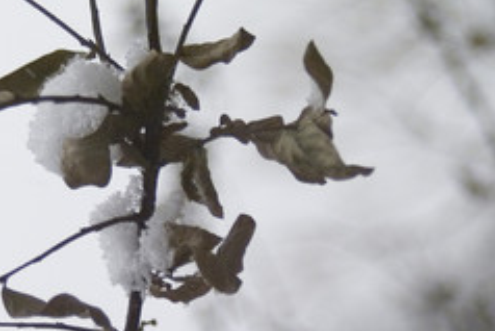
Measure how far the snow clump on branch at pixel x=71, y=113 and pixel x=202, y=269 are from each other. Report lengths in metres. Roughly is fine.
0.05
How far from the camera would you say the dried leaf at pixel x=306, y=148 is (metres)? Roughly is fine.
0.37
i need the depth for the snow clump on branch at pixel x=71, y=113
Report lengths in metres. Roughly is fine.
0.39
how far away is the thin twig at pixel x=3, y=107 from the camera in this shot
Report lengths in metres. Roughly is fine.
0.37
